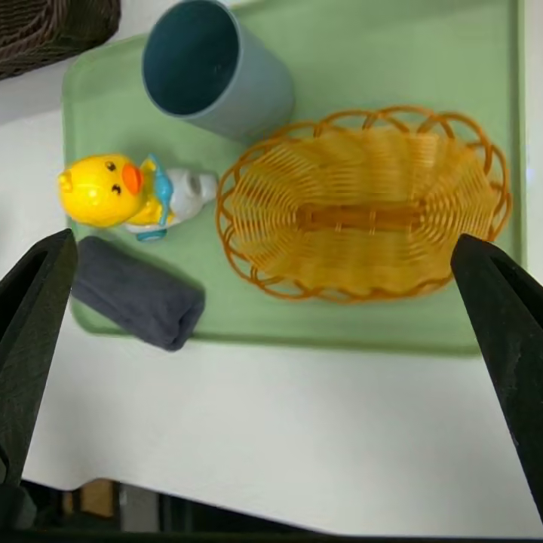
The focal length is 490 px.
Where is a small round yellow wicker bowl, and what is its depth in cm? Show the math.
Position in the image: (352, 197)
Edge pixels: (355, 111), (371, 300)
Size in the image = sqrt((371 - 355)**2 + (300 - 111)**2) = 190 px
Real size ~ 13.6 cm
Depth = focal length * real size / size in the image = 490 * 13.6 / 190 = 35.1 cm
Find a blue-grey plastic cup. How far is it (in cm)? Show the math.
Position in the image: (234, 96)
Edge pixels: (176, 118), (255, 38)
Size in the image = sqrt((255 - 176)**2 + (118 - 38)**2) = 112 px
Real size ~ 6.9 cm
Depth = focal length * real size / size in the image = 490 * 6.9 / 112 = 30.2 cm
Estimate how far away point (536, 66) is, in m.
0.30
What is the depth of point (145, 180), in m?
0.37
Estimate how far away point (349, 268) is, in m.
0.33
